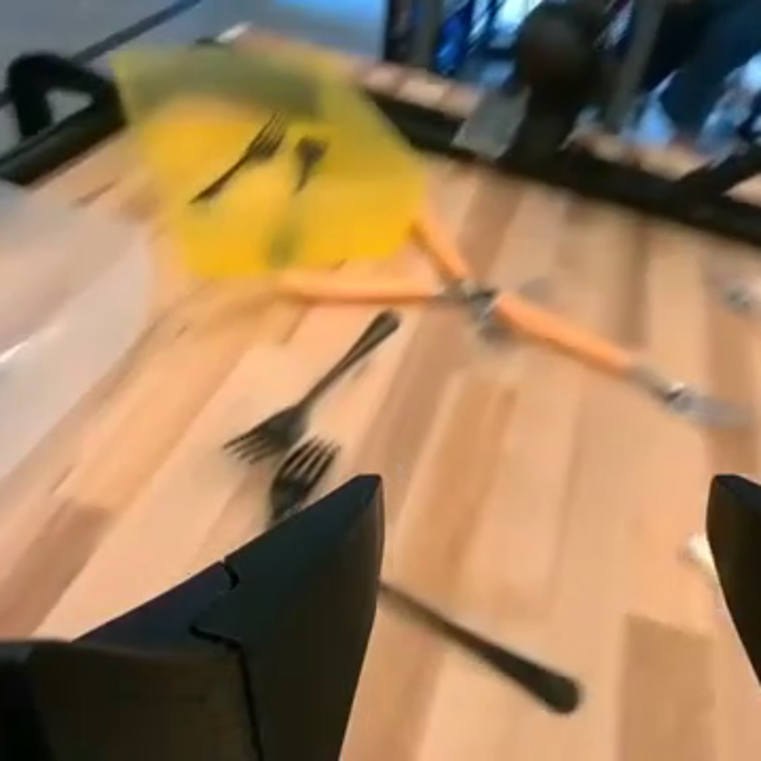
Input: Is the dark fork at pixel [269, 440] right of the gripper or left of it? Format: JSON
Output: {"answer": "left"}
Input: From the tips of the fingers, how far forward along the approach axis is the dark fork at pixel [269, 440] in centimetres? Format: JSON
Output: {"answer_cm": 26.3}
